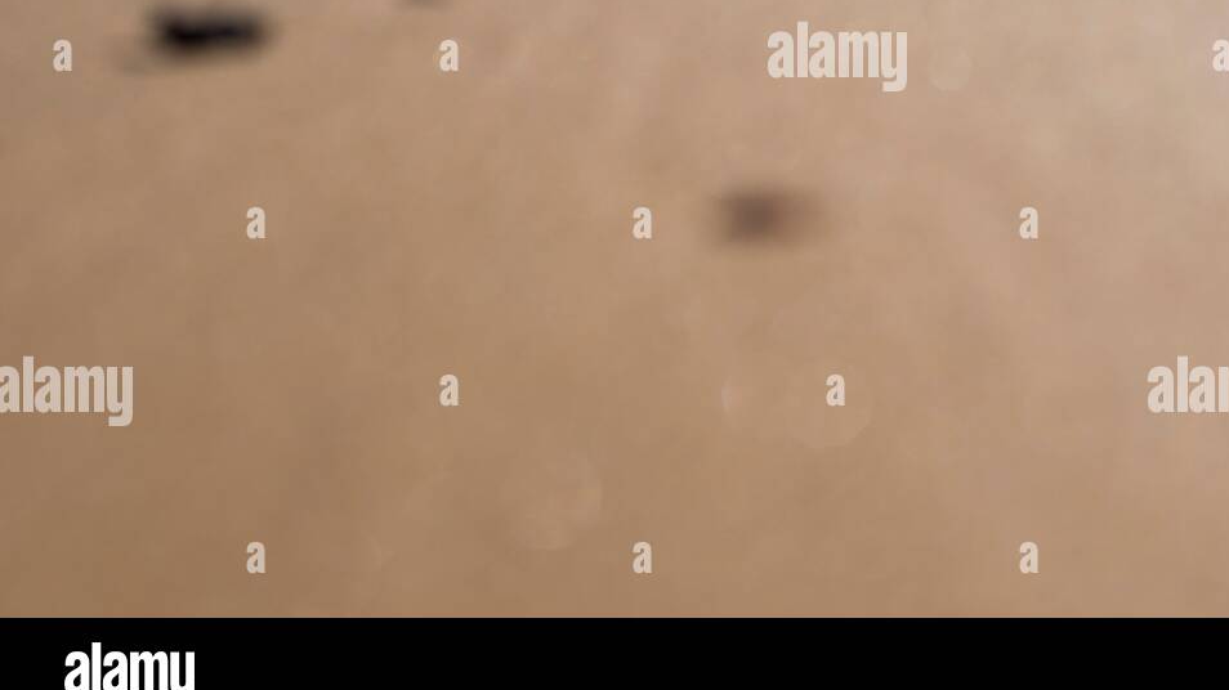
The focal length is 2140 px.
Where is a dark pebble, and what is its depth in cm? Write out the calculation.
Location: (208, 30)
Edge pixels: (152, 30), (267, 30)
Size in pixels = 267 - 152 = 115 px
Real size ≈ 3.5 cm
Distance = focal length * real size / size in pixels = 2140 * 3.5 / 115 = 65.1 cm
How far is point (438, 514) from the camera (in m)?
0.468
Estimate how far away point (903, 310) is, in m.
0.524
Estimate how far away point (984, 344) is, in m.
0.513
